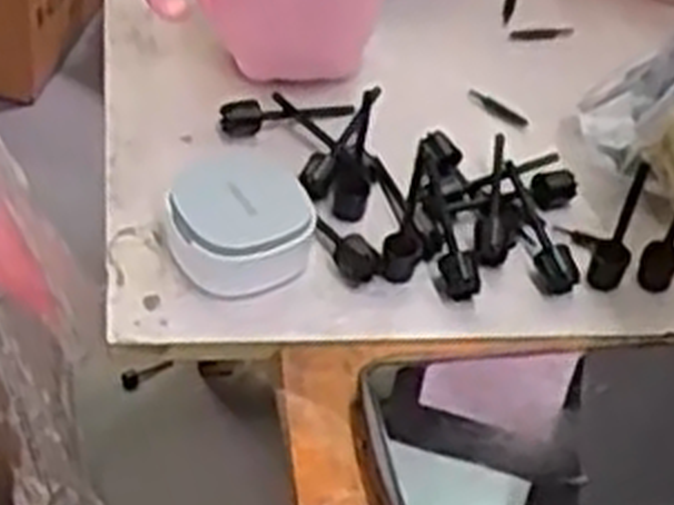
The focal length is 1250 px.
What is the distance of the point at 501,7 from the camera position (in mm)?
636

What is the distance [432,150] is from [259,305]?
0.112 m

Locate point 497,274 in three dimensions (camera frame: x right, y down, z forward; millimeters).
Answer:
(64, 9, 511)

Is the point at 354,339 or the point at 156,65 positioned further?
the point at 156,65

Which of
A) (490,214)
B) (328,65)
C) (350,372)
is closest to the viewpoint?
(350,372)

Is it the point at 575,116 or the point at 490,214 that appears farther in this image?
the point at 575,116

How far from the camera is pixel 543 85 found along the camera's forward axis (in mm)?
609

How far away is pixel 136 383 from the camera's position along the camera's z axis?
134.0cm

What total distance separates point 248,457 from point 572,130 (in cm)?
75.5

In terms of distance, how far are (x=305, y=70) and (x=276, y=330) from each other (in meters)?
0.148

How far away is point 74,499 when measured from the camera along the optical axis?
0.715m

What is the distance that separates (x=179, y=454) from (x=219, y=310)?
0.808m

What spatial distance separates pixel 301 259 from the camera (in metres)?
0.490

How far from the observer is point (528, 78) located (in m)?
0.612

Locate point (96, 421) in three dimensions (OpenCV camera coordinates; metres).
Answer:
(-0.252, 0.177, 1.304)

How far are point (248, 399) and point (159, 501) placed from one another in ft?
0.487

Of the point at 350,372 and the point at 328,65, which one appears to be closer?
the point at 350,372

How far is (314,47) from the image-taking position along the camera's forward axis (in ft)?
1.839

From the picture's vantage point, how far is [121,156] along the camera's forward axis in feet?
1.765

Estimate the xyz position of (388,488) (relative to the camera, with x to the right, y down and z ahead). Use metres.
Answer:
(0.017, 0.079, 0.426)

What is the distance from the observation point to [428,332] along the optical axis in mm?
484

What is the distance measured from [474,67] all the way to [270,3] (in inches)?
4.51

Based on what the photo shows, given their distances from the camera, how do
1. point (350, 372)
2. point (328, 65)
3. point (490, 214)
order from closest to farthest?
point (350, 372), point (490, 214), point (328, 65)
